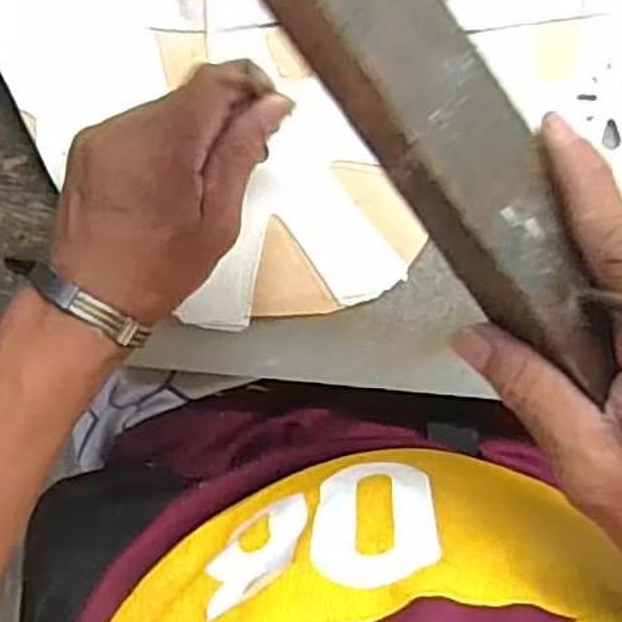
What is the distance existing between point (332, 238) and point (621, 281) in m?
0.193

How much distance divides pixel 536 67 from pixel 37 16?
27.1 cm

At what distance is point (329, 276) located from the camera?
44.5cm

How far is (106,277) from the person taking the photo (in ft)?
1.221

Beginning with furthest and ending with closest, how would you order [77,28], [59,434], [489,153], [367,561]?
[77,28] > [59,434] > [367,561] > [489,153]

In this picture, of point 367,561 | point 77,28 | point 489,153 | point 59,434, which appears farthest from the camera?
point 77,28

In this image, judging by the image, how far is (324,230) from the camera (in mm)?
443

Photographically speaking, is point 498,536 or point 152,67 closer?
point 498,536

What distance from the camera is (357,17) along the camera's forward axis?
9.80 inches

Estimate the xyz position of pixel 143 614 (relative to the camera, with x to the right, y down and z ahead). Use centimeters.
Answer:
(-7.9, 14.2, 38.9)

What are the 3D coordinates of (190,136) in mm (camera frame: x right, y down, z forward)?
(-53, -76, 352)

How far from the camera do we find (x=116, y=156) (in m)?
0.359

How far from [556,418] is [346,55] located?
0.145m

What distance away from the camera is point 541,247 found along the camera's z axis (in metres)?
0.283

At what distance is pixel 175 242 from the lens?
1.194 ft

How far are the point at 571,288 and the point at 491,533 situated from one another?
0.126 metres

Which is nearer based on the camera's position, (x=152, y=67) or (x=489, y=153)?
(x=489, y=153)

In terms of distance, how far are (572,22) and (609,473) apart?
0.852 feet

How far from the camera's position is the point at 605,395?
0.984 ft

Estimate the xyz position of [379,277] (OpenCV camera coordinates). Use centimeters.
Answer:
(3.7, -1.9, 44.3)

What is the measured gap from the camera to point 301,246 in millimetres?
443

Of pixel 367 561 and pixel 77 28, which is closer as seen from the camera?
pixel 367 561
